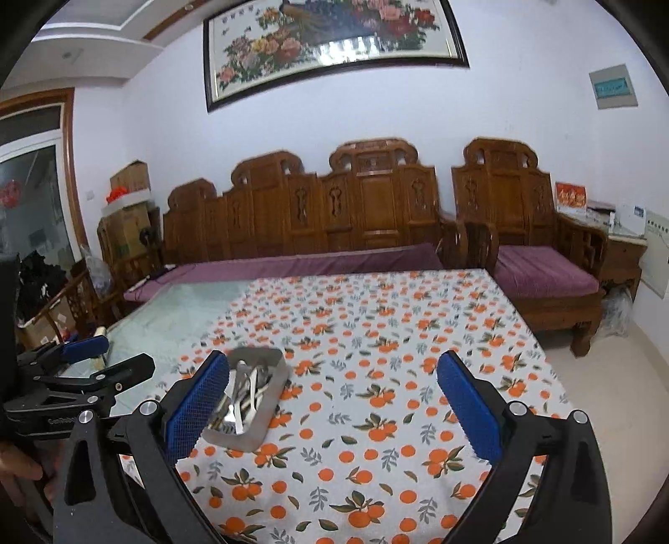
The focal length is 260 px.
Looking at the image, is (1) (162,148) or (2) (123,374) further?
(1) (162,148)

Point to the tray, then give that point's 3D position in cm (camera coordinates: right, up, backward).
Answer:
[250,439], at (-12.1, -23.0, -31.4)

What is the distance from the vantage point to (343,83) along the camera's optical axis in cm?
122.7

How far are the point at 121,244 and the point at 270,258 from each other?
4.385ft

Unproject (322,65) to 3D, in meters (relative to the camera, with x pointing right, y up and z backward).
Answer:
(-0.068, 1.352, -1.188)

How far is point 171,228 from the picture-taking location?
1.813 m

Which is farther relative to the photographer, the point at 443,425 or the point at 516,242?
the point at 516,242

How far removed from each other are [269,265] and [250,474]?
1260 millimetres

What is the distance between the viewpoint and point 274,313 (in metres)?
0.720

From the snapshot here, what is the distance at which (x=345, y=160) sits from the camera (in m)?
1.417

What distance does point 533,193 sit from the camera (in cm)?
114.2

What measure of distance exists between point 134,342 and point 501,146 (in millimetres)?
1989

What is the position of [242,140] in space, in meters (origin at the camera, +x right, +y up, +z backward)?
(-0.621, 0.976, -1.503)

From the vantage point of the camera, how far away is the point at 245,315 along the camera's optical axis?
0.727 meters

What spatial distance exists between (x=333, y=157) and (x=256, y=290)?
974mm

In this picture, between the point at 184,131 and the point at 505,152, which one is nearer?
the point at 505,152

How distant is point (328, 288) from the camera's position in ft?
2.688

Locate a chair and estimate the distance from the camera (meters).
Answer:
(543,272), 0.844 meters

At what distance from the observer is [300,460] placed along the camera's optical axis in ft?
1.006
